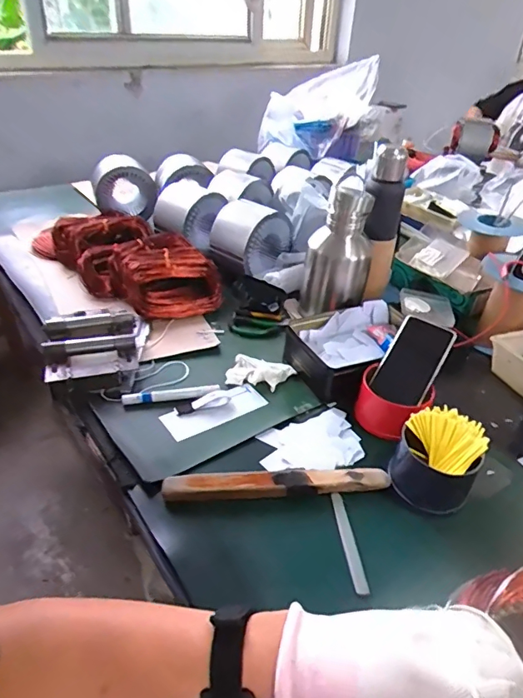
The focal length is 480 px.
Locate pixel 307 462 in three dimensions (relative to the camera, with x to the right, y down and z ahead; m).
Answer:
(0.062, 0.151, 0.636)

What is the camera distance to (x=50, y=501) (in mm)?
1565

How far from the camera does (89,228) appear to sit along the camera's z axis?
3.486 ft

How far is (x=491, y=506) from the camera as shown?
0.614m

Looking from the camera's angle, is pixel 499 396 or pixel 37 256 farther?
pixel 37 256

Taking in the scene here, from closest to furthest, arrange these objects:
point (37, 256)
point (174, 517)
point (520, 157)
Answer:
point (174, 517)
point (37, 256)
point (520, 157)

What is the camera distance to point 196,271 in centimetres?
95.7

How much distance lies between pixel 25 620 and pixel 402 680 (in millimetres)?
255

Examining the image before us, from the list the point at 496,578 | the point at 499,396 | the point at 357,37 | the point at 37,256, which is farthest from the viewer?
the point at 357,37

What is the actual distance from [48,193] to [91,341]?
0.984m

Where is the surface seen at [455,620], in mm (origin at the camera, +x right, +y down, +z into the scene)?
(119, 167, 293)

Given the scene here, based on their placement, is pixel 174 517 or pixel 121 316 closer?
pixel 174 517

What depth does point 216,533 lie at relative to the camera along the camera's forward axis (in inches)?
22.27

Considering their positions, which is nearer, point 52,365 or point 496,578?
point 496,578

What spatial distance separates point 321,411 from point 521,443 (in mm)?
284

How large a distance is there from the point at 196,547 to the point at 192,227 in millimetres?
718

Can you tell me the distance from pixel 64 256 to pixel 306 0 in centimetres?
182.3

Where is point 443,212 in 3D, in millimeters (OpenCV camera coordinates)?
(491, -368, 1290)

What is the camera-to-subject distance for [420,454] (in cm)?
60.0

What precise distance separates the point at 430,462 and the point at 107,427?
44.0 cm

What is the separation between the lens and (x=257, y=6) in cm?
188.0

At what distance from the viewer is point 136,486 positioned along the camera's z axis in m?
0.588

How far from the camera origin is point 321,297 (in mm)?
903
